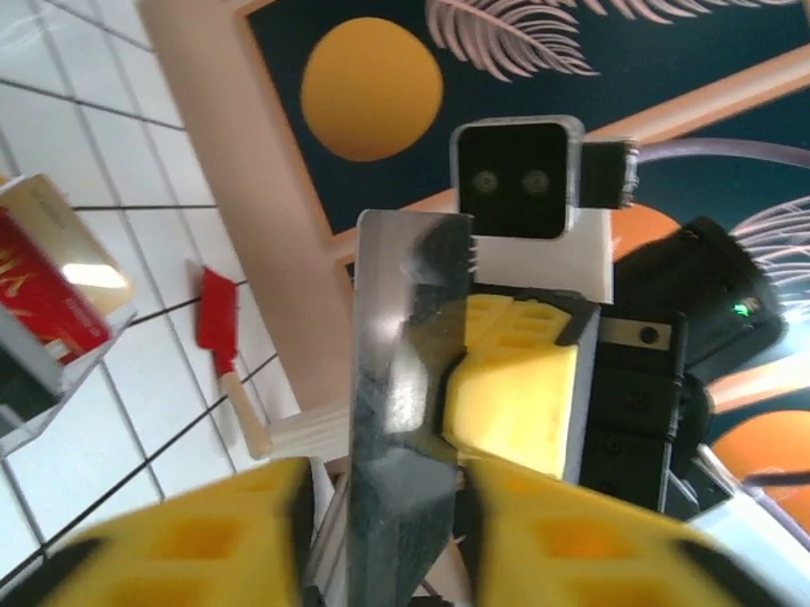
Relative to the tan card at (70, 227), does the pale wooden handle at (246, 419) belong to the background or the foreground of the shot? The background.
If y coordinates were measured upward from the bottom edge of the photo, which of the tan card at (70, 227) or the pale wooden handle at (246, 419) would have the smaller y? The pale wooden handle.
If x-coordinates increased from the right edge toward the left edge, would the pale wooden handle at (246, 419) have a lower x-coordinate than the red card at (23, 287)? Yes.
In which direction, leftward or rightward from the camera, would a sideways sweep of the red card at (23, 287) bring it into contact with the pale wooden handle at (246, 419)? Rightward.
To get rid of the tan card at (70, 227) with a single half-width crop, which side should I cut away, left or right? Left.
